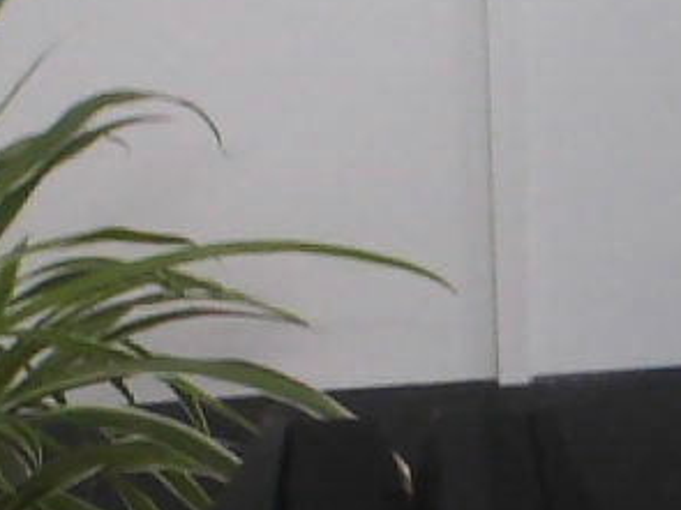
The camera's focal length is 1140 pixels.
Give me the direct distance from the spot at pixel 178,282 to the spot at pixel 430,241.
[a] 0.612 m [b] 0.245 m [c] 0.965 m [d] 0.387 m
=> [d]
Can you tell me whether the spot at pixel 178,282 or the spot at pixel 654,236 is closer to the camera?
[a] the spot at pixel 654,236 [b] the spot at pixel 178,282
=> [b]
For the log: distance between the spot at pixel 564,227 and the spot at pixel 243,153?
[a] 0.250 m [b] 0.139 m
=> [a]
